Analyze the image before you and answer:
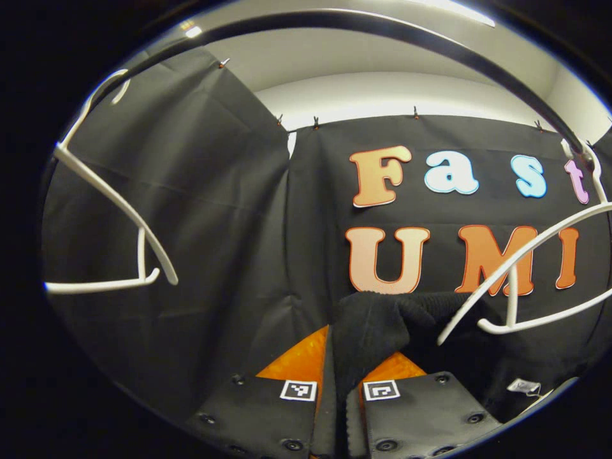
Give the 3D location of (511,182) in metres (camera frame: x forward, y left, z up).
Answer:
(0.472, -0.796, 0.228)

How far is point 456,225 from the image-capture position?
0.582 m

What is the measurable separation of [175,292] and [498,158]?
4.291 ft

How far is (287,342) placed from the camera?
75.6 centimetres

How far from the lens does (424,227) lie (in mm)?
648

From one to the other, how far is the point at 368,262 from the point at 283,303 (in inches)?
16.47

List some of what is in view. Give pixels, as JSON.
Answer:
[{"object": "rail", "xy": [444, 43]}, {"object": "bare white hanger", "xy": [512, 299]}, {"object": "black knit garment", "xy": [375, 319]}]

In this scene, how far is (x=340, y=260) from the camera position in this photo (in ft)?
2.727

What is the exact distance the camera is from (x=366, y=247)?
757 mm

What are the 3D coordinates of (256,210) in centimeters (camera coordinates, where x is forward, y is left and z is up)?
(84.5, 21.1, 8.9)

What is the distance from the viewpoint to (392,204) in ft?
2.460

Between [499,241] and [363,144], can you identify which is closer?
[499,241]

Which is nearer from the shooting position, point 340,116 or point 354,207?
point 354,207

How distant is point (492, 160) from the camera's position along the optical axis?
21.27 inches

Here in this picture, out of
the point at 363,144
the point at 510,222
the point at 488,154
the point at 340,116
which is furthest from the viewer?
the point at 340,116

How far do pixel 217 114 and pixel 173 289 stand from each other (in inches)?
27.57

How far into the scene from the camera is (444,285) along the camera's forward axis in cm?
56.2

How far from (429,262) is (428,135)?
0.683 meters
